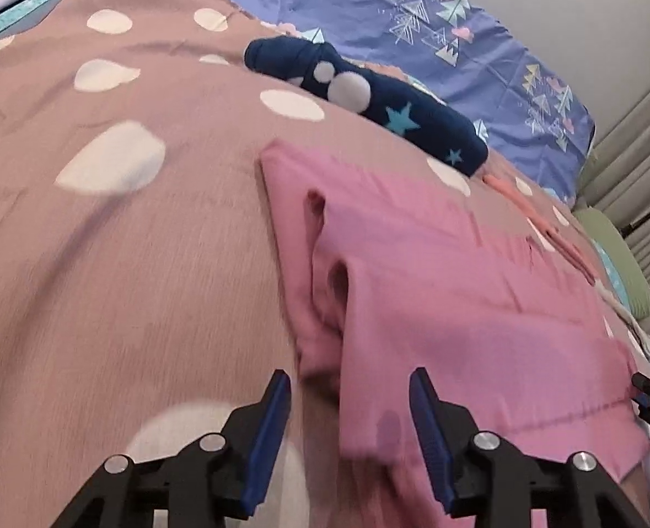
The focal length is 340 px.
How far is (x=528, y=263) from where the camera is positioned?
1.099 feet

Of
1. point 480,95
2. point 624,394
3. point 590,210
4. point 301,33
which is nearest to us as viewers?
point 624,394

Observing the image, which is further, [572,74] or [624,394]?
[572,74]

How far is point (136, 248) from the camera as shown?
13.7 centimetres

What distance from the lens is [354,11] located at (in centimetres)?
80.1

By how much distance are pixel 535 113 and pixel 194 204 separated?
1.308 metres

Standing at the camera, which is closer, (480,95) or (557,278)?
(557,278)

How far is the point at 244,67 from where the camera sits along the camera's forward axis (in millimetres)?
417

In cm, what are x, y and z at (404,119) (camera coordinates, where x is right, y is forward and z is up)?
(10.6, 43.1, 20.2)

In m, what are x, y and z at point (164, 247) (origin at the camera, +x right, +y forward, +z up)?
(-0.074, 0.144, 0.009)

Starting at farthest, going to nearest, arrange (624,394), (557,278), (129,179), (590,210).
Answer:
(590,210), (557,278), (624,394), (129,179)

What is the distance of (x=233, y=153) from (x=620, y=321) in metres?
0.696

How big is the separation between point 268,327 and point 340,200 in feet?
0.293

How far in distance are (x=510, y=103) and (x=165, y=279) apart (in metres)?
1.258

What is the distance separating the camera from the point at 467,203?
34.2 cm

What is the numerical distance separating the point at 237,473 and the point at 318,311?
89 mm

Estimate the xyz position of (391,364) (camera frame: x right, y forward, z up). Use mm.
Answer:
(27, 133, -41)

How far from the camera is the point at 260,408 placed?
94mm

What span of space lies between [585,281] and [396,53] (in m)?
0.822

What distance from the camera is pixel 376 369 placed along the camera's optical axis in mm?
127

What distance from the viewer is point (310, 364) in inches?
5.36

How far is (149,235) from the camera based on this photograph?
0.473ft

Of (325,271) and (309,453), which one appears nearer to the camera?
(309,453)
